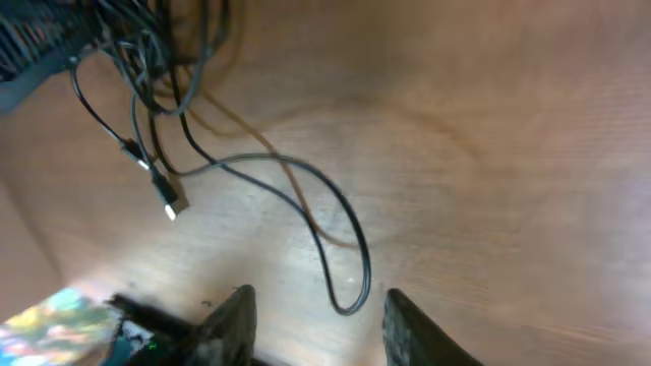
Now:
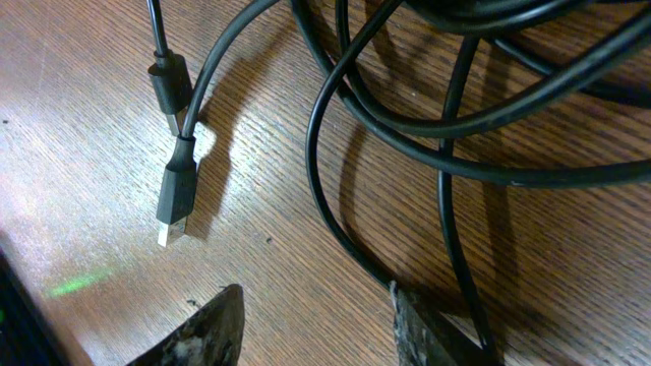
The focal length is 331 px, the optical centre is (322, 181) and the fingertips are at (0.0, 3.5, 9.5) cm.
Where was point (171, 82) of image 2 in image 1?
[130, 149]
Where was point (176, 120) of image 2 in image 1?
[143, 162]
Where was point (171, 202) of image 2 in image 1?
[162, 196]
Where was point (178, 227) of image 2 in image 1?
[175, 206]
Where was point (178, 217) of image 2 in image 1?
[171, 200]
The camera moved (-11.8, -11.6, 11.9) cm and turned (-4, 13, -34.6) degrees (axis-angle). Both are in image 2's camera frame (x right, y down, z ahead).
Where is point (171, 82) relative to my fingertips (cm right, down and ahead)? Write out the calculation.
Same point in image 1: (130, 149)
Lens distortion: small
With the camera's turn undone = (130, 149) rotated by (4, -13, 34.6) degrees = (85, -29)
Shift in y = -29 − 82 = -111 px
Pixels from centre = -29 − 181 = -210 px
Depth = (focal length × move down − pixels from centre × move ahead) / shift = (331 × (-11.6) − (-210) × 11.9) / (-111) = (-3839.6 − (-2499)) / (-111) = -1340.6 / (-111) = 12.1 cm
Right of the camera = (x − centre x) × depth / focal length = (171 − 322) × 12.1 / 331 = -5.5 cm
Down from the camera = (y − centre y) × depth / focal length = (82 − 181) × 12.1 / 331 = -3.6 cm
From the fingertips = (right, down, depth) − fingertips = (-5.5, -3.6, 12.1) − (0.0, 3.5, 9.5) = (-5.5, -7.1, 2.6) cm
Between the fingers? no
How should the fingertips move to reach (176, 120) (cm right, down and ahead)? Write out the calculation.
Same point in image 1: (143, 162)
Lens distortion: small
With the camera's turn undone = (143, 162) rotated by (4, -13, 34.6) degrees = (91, -6)
Shift in y = -6 − 120 = -126 px
Pixels from centre = -6 − 181 = -187 px
Depth = (focal length × move down − pixels from centre × move ahead) / shift = (331 × (-11.6) − (-187) × 11.9) / (-126) = (-3839.6 − (-2225.3)) / (-126) = -1614.3 / (-126) = 12.8 cm
Right of the camera = (x − centre x) × depth / focal length = (176 − 322) × 12.8 / 331 = -5.6 cm
Down from the camera = (y − centre y) × depth / focal length = (120 − 181) × 12.8 / 331 = -2.4 cm
From the fingertips = (right, down, depth) − fingertips = (-5.6, -2.4, 12.8) − (0.0, 3.5, 9.5) = (-5.6, -5.9, 3.3) cm
Between the fingers? no
